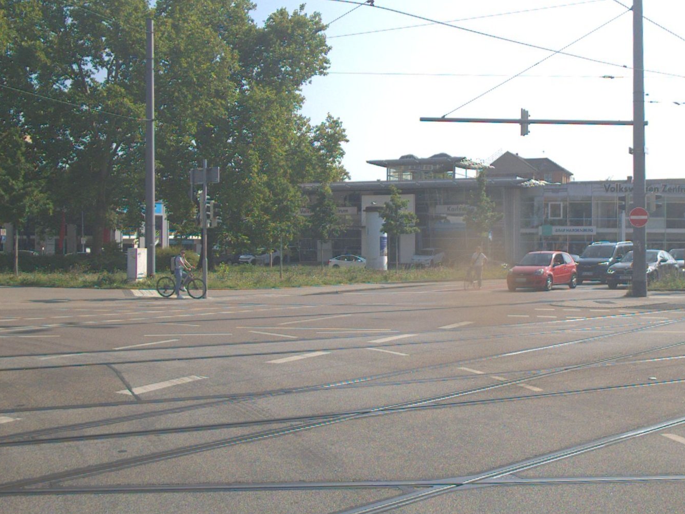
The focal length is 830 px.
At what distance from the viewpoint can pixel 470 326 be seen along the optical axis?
1635 centimetres

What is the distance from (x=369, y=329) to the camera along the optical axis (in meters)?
15.6

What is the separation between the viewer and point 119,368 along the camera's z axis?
10568 millimetres

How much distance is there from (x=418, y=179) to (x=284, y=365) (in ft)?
218

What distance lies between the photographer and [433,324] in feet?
54.6

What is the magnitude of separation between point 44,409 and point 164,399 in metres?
1.14

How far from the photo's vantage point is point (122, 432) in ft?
23.5

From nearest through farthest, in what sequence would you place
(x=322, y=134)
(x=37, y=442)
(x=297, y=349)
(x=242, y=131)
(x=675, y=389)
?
(x=37, y=442)
(x=675, y=389)
(x=297, y=349)
(x=242, y=131)
(x=322, y=134)

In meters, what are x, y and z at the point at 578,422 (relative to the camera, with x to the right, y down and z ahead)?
(2.07, 1.38, 7.20)

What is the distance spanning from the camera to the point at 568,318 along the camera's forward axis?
17996 mm

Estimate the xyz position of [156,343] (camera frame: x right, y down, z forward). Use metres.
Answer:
(-2.98, 1.32, 13.60)

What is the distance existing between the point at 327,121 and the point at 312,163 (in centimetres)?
429

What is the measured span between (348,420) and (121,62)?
1789 inches

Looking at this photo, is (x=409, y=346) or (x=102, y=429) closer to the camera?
(x=102, y=429)

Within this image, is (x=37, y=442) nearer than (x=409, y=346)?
Yes

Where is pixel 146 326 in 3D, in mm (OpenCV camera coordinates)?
(-3729, 1249, 16064)

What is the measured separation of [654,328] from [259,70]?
139 ft

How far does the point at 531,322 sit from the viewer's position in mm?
16921

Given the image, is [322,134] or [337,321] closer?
[337,321]

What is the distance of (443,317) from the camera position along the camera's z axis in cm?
1756

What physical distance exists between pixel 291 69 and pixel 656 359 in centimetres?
4541

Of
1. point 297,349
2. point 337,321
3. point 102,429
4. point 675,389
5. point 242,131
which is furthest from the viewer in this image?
point 242,131

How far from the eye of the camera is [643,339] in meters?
13.9
